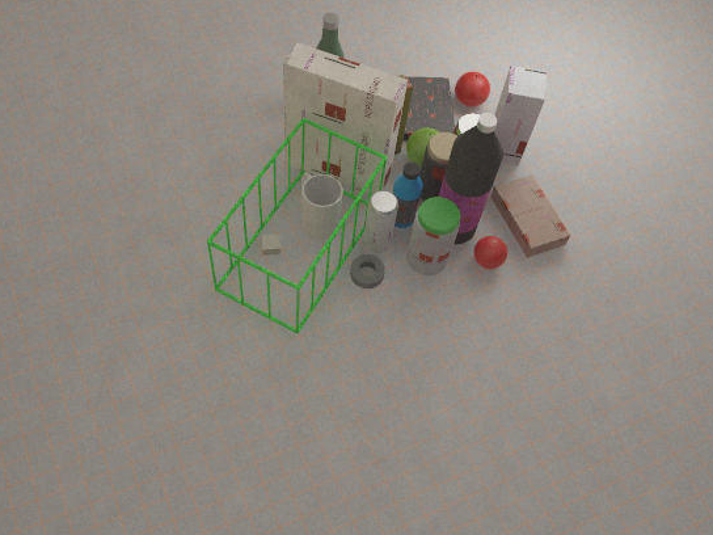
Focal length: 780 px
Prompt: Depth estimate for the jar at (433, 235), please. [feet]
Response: 4.4

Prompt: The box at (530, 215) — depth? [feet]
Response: 4.9

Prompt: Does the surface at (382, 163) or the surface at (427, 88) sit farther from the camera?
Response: surface at (427, 88)

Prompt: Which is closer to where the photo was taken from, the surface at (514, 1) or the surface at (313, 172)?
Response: surface at (313, 172)

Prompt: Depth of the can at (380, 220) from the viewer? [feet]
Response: 4.5

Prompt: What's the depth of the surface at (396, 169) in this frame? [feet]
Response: 5.2

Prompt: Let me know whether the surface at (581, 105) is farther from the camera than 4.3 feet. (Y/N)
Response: Y

